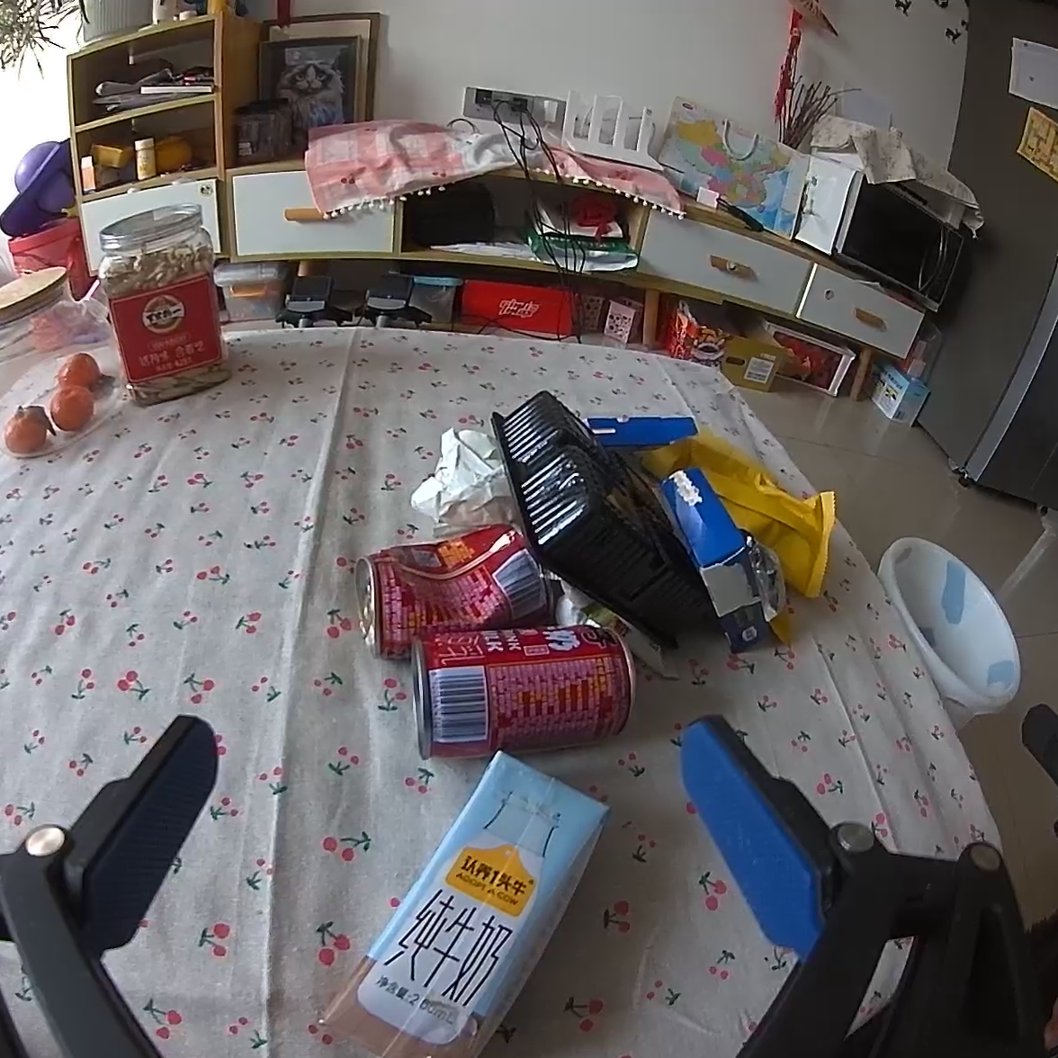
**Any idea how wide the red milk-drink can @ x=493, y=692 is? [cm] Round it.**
Looks like 5 cm.

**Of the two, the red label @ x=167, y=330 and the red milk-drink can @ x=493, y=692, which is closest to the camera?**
Closer: the red milk-drink can

